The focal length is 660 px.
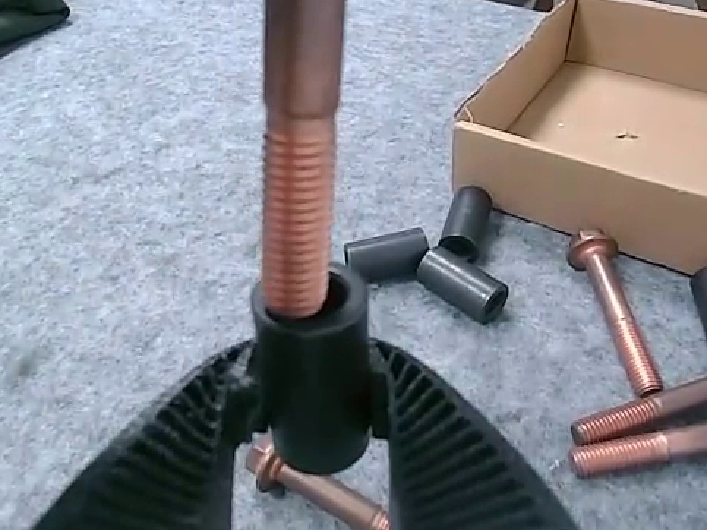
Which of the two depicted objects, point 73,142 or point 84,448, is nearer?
point 84,448

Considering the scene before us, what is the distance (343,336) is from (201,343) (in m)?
0.168

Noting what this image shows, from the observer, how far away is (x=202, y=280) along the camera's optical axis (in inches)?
11.44

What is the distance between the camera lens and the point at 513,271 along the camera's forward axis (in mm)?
272

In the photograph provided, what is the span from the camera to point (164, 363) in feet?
0.862

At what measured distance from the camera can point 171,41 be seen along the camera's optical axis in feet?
1.473

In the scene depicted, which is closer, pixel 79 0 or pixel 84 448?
pixel 84 448

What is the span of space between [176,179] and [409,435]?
0.266 metres

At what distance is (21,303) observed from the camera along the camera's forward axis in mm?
295

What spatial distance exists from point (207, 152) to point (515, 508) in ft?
0.972

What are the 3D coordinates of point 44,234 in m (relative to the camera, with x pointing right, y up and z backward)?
(-0.150, 0.015, -0.325)

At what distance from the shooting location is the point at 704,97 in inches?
13.61

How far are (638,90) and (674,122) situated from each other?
0.032 meters

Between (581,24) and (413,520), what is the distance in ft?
1.139

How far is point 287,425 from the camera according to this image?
0.121 m

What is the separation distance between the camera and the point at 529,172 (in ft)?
0.920

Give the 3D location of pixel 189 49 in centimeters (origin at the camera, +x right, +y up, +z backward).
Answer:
(-10.8, 14.2, -43.9)

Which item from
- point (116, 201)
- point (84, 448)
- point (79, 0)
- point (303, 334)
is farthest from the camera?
point (79, 0)

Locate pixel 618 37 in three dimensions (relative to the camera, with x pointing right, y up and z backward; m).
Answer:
(0.144, 0.124, -0.362)

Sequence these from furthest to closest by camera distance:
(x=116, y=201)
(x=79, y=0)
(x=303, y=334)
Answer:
1. (x=79, y=0)
2. (x=116, y=201)
3. (x=303, y=334)

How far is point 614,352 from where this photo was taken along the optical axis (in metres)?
0.240

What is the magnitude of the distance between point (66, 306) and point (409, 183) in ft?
0.534

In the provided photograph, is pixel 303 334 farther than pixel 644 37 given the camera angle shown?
No
